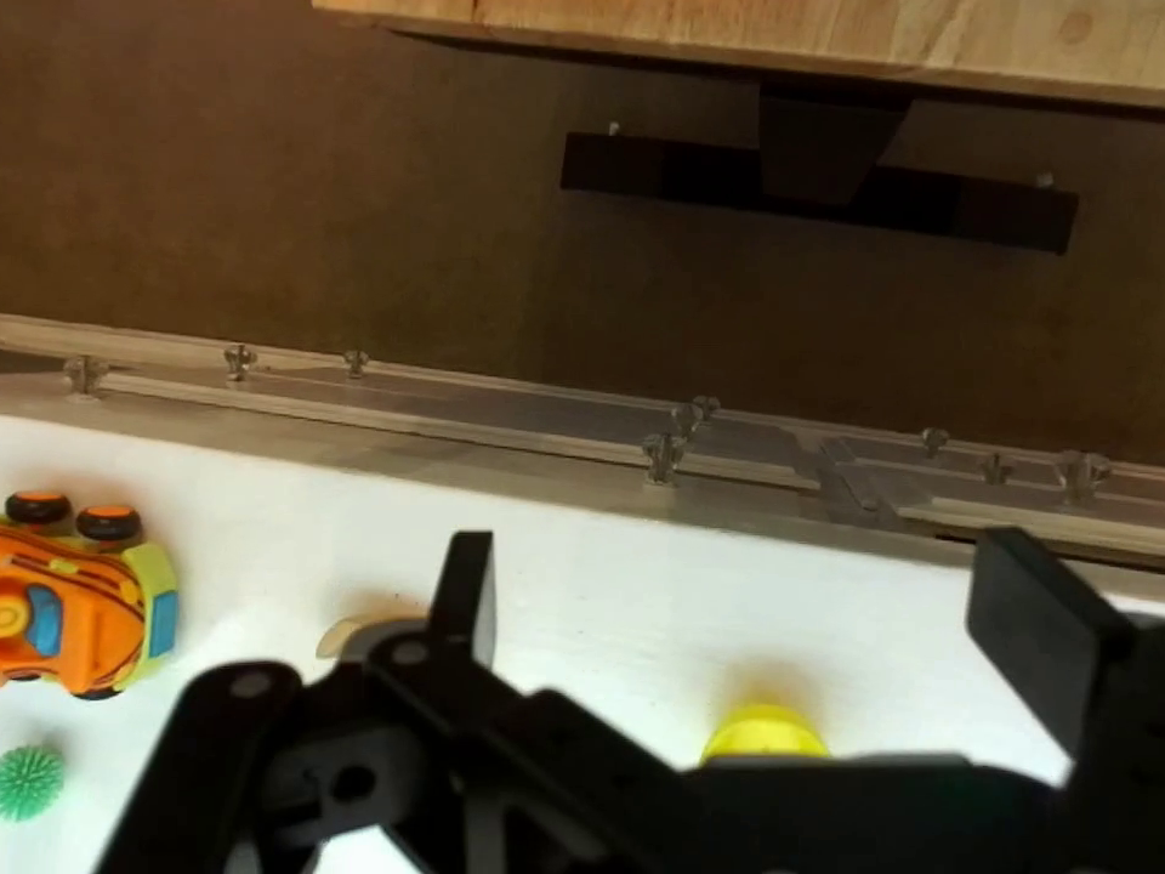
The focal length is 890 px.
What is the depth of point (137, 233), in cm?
133.7
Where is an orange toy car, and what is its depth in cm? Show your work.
Position in the image: (49, 607)
Opposite edges: (45, 676), (66, 498)
Size in pixels = sqrt((66 - 45)^2 + (676 - 498)^2) = 179 px
Physical size: about 9.1 cm
Depth = focal length * physical size / size in pixels = 890 * 9.1 / 179 = 45.2 cm
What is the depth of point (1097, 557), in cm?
46.5
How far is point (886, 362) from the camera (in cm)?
114.6
